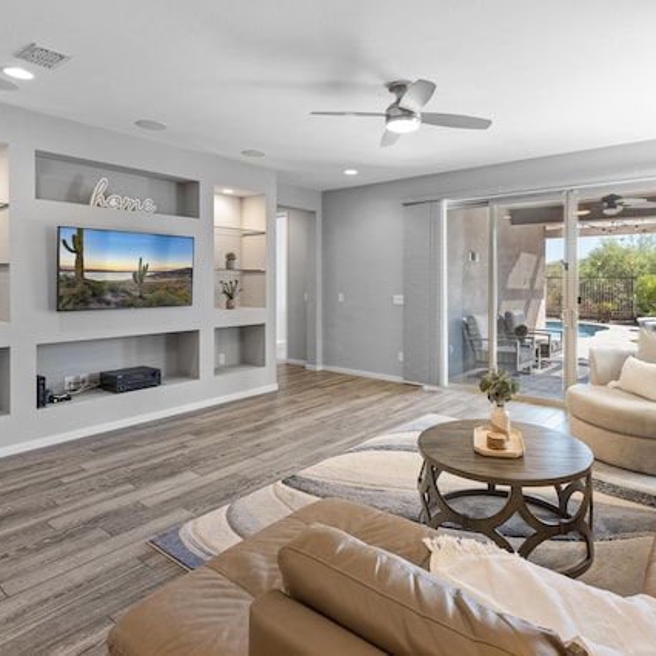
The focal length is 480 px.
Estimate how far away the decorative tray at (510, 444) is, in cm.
246.3
